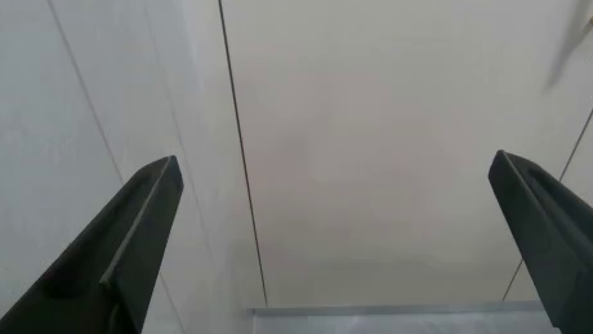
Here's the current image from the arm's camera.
Would you say the spot at x=330, y=328 or the spot at x=276, y=50 is farther from the camera? Use a full sentence.

Comparing the spot at x=276, y=50 and the spot at x=330, y=328, the more distant object is the spot at x=330, y=328.

i need the depth for the spot at x=415, y=137
Give it in mm. A rough figure will do. Use a full sentence.

Along the camera's viewing axis, the spot at x=415, y=137 is 519 millimeters out.

How much farther than the spot at x=258, y=141 is the spot at x=379, y=319 from the camera in mm? A rough figure will do. Use a full sentence.

The depth offset of the spot at x=379, y=319 relative to the spot at x=258, y=141 is 273 millimeters.

how far away is the spot at x=228, y=155 from the camera in this shot
Give it in mm. A rough figure will do. Use a full sentence.

The camera sees the spot at x=228, y=155 at a depth of 535 millimeters.

What's the distance to the spot at x=417, y=159 from the camera position in mm? A rough figure will do. Use a full sentence.

Judging by eye, the spot at x=417, y=159 is 541 millimeters from the camera.

how far the spot at x=330, y=328 from the spot at x=258, y=141
Give it in mm. A rough figure will do. Use a full sentence.

The direct distance between the spot at x=330, y=328 and the spot at x=258, y=141 works out to 440 millimeters.

